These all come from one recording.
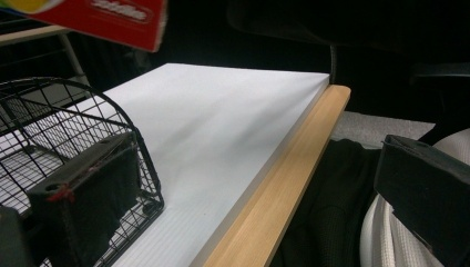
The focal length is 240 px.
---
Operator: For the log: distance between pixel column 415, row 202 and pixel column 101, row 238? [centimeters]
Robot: 9
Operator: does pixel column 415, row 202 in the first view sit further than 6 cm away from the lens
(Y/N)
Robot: Y
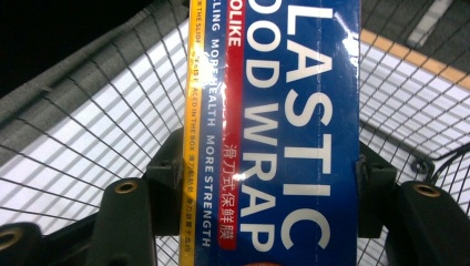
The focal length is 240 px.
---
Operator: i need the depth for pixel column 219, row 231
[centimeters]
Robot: 6
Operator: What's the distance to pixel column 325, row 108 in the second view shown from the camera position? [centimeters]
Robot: 6
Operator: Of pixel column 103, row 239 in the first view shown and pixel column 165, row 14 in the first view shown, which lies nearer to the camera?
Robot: pixel column 103, row 239 in the first view shown
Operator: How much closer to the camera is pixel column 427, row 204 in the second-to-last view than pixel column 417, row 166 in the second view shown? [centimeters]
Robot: 17
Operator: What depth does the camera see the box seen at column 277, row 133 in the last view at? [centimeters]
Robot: 6
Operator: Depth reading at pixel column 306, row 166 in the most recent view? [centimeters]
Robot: 6
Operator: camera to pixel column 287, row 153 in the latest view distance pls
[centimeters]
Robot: 6
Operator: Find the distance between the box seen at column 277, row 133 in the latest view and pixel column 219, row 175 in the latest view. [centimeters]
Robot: 2
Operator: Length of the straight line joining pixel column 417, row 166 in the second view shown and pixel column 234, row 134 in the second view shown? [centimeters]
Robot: 25
